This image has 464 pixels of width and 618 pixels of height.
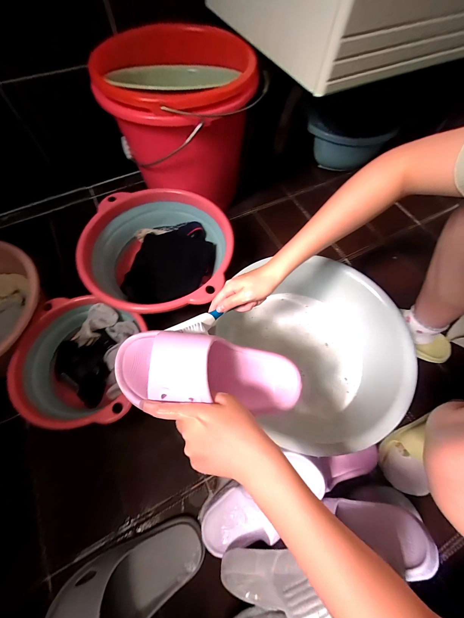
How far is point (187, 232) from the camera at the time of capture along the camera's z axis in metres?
0.656

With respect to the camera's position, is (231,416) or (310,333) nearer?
(231,416)

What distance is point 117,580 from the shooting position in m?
0.395

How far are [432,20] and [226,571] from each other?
99.1 cm

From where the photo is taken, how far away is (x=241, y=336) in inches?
22.73

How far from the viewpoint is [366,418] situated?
50.0 centimetres

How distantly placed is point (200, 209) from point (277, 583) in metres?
0.746

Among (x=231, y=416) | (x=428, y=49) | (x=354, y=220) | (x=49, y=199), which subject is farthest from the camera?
(x=49, y=199)

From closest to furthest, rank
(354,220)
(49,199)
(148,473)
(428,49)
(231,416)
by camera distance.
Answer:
(231,416)
(354,220)
(428,49)
(148,473)
(49,199)

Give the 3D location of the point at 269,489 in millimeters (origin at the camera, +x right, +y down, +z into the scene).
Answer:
(36, 174, 227)

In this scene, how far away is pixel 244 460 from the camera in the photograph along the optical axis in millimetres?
236

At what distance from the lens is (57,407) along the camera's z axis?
0.489 metres

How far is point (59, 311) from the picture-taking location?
1.732 feet

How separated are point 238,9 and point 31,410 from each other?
3.018 feet

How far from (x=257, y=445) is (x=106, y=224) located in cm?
62.0

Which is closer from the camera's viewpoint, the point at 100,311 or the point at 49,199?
the point at 100,311

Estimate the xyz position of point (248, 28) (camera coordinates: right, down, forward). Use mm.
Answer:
(35, -598, 502)

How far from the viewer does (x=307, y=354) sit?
0.571 meters

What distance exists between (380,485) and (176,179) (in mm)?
843

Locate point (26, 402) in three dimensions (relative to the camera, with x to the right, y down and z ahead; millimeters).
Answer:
(-390, 179, 448)

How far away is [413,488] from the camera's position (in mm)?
454

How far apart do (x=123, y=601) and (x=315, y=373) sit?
0.521 metres
